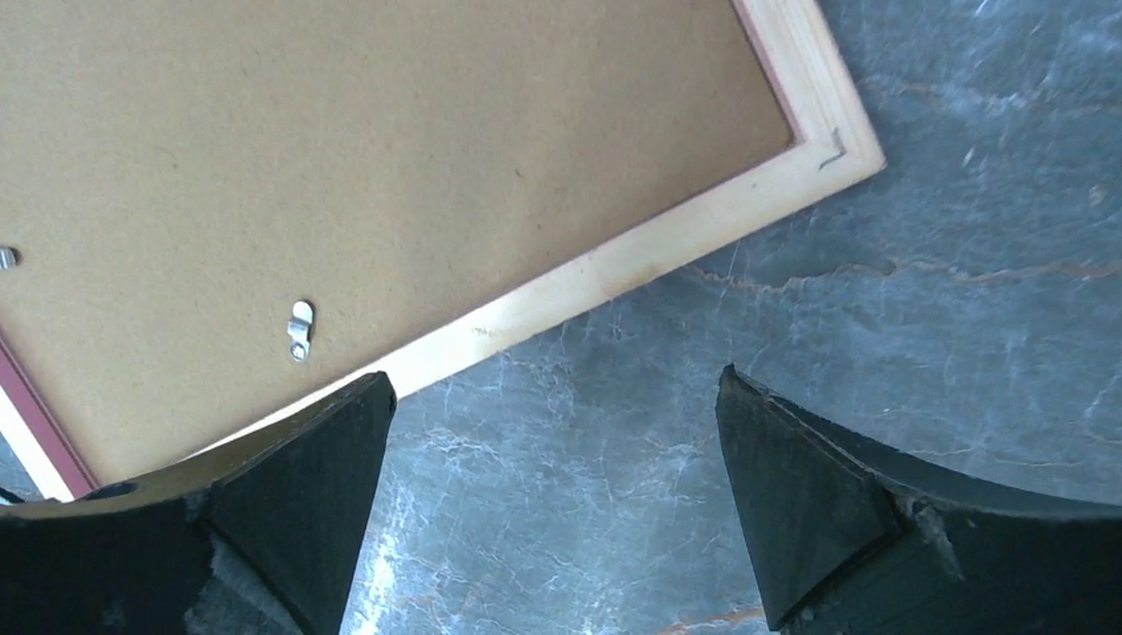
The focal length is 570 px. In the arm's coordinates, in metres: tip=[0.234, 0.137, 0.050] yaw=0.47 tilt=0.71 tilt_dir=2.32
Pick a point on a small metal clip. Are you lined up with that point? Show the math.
Small metal clip: at (302, 318)
Spot straight below the gripper: (583, 343)
Error right in the image ≈ -0.102 m
Error up in the image ≈ 0.005 m
Image right, in the arm's axes = (cos(yaw), sin(yaw)) = (cos(0.47), sin(0.47)) = (0.892, 0.453)
Image up, in the arm's axes = (-sin(yaw), cos(yaw)) = (-0.453, 0.892)
Move = error right × image right + error up × image up = -0.102 × (0.892, 0.453) + 0.005 × (-0.453, 0.892) = (-0.093, -0.042) m
Goal = tip + move = (0.234, 0.137) + (-0.093, -0.042) = (0.141, 0.095) m
Distance to move = √((-0.093)² + (-0.042)²) = 0.102 m
Lined up (within 0.02 m)? 0.102 ≥ 0.02, so no
